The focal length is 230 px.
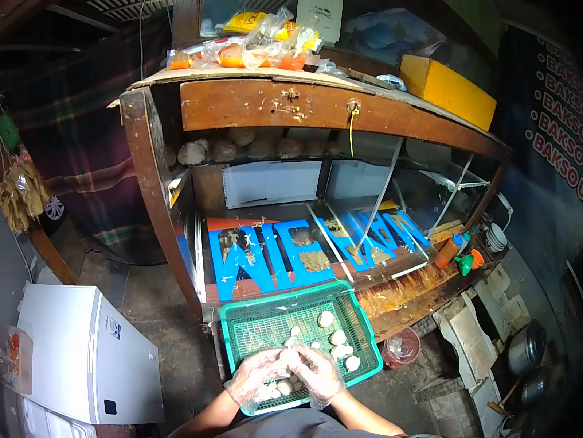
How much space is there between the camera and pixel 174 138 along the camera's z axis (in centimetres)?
52.6

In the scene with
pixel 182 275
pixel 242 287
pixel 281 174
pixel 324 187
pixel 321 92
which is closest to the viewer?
pixel 321 92

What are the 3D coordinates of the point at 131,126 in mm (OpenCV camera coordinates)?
(-185, -109, 198)

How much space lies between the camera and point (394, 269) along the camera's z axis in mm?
688

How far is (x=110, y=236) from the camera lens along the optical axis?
78.4cm

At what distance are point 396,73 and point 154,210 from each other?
2.759 ft

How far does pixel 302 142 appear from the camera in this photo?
0.70 meters

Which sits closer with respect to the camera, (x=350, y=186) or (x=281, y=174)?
(x=281, y=174)

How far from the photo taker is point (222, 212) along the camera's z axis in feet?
2.64

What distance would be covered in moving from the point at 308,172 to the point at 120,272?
1.77 m

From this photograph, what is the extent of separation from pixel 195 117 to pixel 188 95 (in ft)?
0.10

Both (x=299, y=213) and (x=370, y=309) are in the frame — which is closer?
(x=370, y=309)

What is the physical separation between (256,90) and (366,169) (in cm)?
74.5

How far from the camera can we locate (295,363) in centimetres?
40.0

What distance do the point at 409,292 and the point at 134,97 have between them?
0.98 meters

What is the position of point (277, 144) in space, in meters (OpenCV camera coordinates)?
(-0.039, -0.215, 0.631)

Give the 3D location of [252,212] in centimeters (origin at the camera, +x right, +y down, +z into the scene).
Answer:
(-14.0, -2.4, 80.5)

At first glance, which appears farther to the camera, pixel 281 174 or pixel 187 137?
pixel 281 174

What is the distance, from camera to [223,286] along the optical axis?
1.824 feet

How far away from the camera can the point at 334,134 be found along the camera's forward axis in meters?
0.75

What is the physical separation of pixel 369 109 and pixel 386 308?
0.67 m

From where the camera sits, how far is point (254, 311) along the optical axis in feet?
1.72

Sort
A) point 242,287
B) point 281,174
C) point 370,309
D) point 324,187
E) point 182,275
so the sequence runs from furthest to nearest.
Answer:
point 324,187
point 281,174
point 370,309
point 242,287
point 182,275
